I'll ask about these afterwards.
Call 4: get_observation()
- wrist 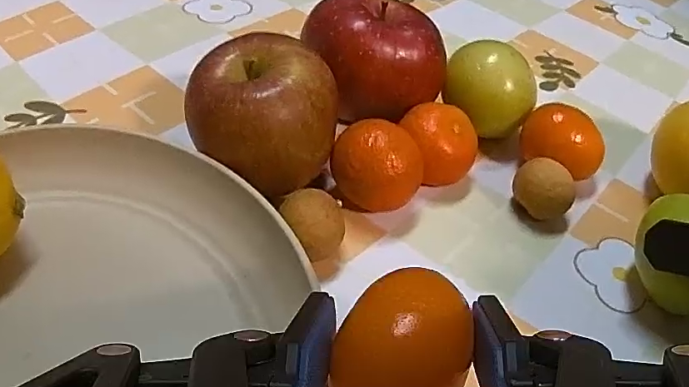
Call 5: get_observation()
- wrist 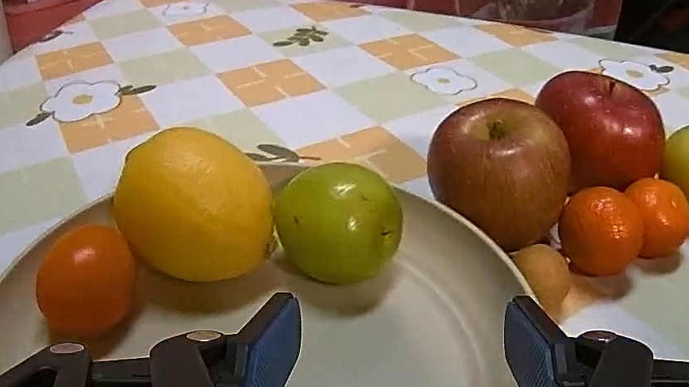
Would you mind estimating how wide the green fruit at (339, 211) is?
~4.9cm

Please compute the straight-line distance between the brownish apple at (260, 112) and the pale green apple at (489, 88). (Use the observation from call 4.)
~12.0cm

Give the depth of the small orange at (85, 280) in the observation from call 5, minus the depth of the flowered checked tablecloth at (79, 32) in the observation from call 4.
-14.3cm

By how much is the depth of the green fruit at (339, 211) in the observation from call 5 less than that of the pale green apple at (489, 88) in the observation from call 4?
6.8cm

